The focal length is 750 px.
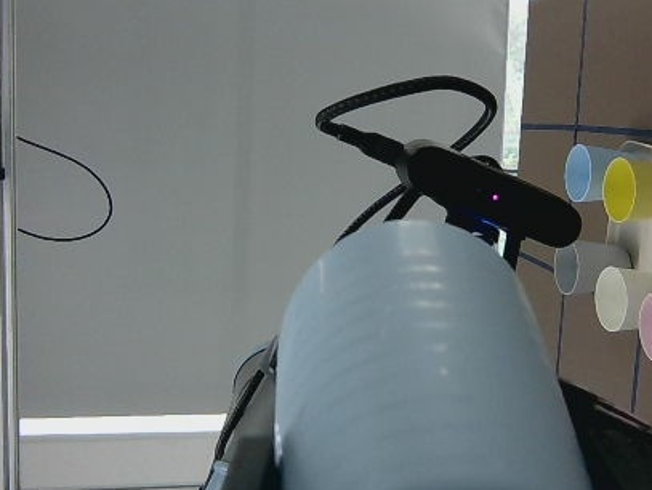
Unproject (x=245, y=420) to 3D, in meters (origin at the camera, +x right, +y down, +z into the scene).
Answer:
(-0.048, 0.105, 0.458)

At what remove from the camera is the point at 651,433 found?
0.24 metres

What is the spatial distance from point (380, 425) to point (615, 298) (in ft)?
2.66

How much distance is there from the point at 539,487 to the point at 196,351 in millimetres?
2335

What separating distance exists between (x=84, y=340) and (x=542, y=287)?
1.56 m

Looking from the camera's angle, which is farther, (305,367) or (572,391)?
(572,391)

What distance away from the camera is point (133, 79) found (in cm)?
219.0

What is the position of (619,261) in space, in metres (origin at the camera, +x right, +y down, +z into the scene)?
(0.395, 0.023, 0.984)

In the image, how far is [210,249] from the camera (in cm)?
232.7

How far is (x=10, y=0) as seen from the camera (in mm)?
1263

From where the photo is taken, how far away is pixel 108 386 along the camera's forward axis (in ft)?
7.85

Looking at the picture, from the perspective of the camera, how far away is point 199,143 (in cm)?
225.0

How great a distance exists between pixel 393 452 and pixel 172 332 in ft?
7.58

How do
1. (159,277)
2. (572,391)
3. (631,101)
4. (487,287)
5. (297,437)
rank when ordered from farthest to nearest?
(159,277), (631,101), (572,391), (487,287), (297,437)

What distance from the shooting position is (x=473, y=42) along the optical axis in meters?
2.27

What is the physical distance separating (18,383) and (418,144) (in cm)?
128.4

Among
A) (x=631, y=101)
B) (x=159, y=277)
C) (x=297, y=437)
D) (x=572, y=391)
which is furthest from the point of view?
(x=159, y=277)

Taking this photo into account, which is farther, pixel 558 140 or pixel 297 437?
pixel 558 140

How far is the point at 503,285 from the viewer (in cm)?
18.2

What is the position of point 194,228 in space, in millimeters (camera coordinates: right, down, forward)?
(-399, -53, 2307)

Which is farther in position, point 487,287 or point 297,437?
point 487,287

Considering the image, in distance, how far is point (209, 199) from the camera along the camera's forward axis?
90.17 inches

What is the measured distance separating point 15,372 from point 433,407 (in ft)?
4.68
